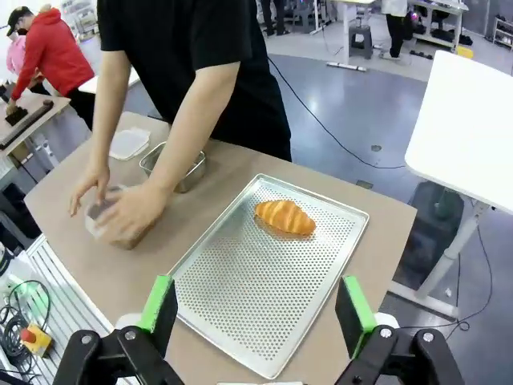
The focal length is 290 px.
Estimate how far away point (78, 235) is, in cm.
71.5
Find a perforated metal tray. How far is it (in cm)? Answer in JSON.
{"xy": [255, 285], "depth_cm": 56.0}
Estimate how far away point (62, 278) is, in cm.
77.6
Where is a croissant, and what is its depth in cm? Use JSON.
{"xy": [284, 216], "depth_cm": 61.1}
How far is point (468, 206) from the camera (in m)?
1.45
